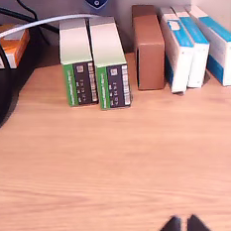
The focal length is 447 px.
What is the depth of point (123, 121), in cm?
44.1
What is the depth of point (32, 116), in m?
0.453
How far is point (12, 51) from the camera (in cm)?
49.9
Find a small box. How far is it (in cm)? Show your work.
Location: (143, 57)
Opposite edges: (135, 48), (164, 46)
Apparent size = √((164 − 135)² + (48 − 46)²) = 29 px
Physical size ≈ 3.1 cm
Depth = focal length × physical size / apparent size = 447 × 3.1 / 29 = 47.8 cm
